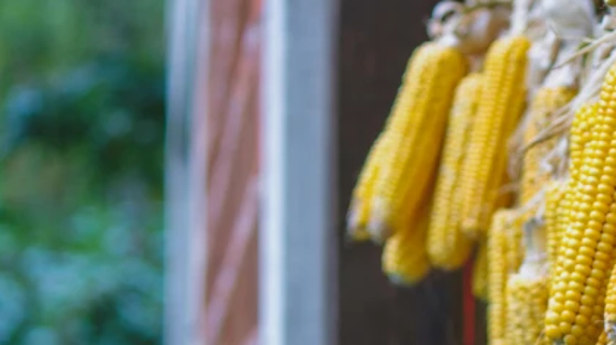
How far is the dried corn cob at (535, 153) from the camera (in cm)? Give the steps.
Edge pixels: (563, 86), (521, 203)
Real span ~ 11.8 cm
Span in the image = sqrt((563 - 521)**2 + (203 - 86)**2) = 124 px
Focal length ~ 1420 px
Distance from the camera = focal length * real span / span in the image = 1420 * 11.8 / 124 = 135.1 cm
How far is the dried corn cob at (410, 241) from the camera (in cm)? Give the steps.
Edge pixels: (419, 209), (421, 281)
Real span ~ 8.1 cm
Span in the image = sqrt((421 - 419)**2 + (281 - 209)**2) = 72 px
Distance from the camera = focal length * real span / span in the image = 1420 * 8.1 / 72 = 159.8 cm
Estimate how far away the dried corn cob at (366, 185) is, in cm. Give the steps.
Edge pixels: (379, 133), (361, 241)
Real span ~ 12.3 cm
Span in the image = sqrt((379 - 361)**2 + (241 - 133)**2) = 109 px
Distance from the camera = focal length * real span / span in the image = 1420 * 12.3 / 109 = 160.2 cm
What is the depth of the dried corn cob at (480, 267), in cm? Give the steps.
Edge pixels: (482, 241), (481, 301)
Real span ~ 6.5 cm
Span in the image = sqrt((482 - 481)**2 + (301 - 241)**2) = 60 px
Distance from the camera = focal length * real span / span in the image = 1420 * 6.5 / 60 = 153.8 cm
